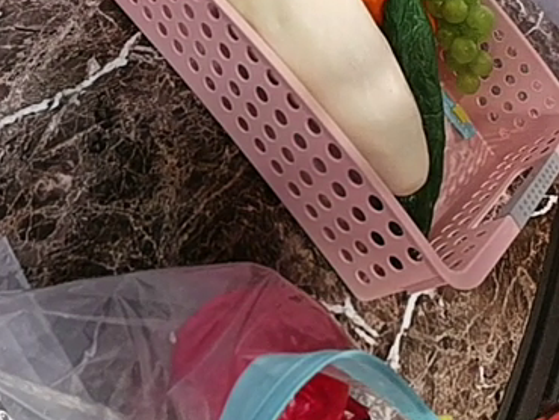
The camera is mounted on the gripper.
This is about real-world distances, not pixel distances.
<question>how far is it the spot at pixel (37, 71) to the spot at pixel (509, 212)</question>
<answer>26.7 cm.</answer>
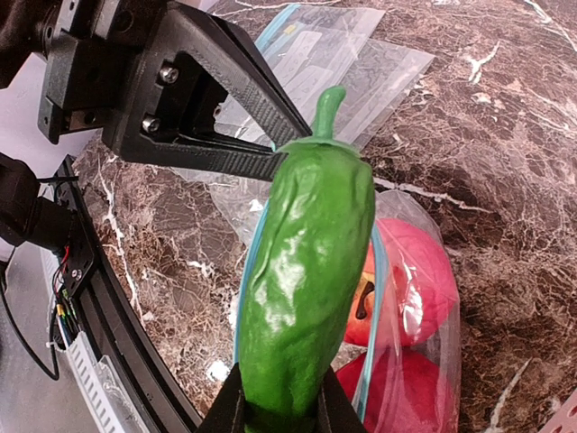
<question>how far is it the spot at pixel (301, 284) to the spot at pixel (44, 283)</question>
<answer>46.7 cm.</answer>
